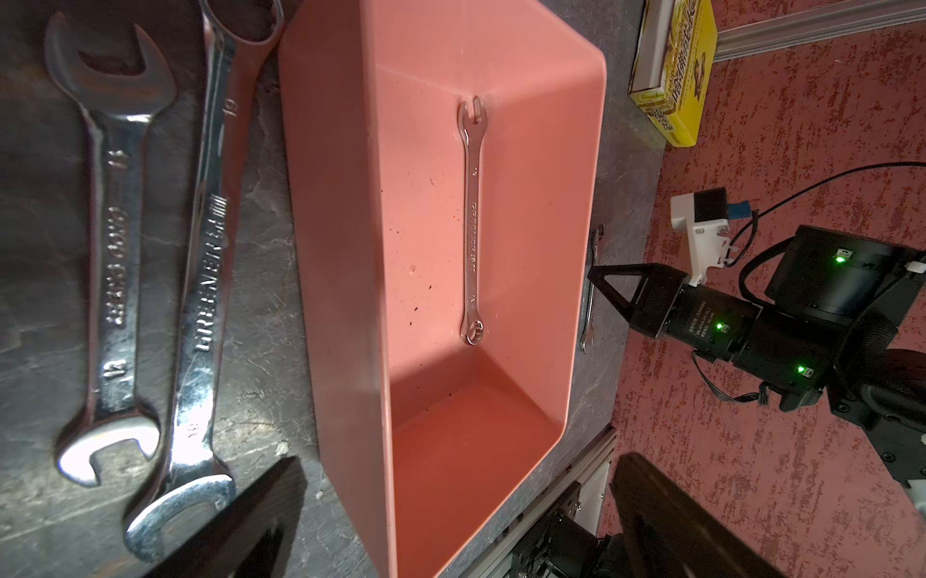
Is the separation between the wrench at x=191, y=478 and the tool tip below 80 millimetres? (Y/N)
N
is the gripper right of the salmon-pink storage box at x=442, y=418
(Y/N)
Y
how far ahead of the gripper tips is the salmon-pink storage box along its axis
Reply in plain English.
Counting only the direction the gripper points, the salmon-pink storage box is ahead of the jaw tips by 118 millimetres.
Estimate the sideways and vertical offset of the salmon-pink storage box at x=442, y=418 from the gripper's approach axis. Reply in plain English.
Aligning the claw with the salmon-pink storage box at x=442, y=418 in the gripper's frame takes 13 millimetres left and 110 millimetres down.
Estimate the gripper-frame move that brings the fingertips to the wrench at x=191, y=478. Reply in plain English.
Using the gripper's own axes, the move from the fingertips to the wrench at x=191, y=478 is 118 millimetres left, 47 millimetres down and 29 millimetres forward.
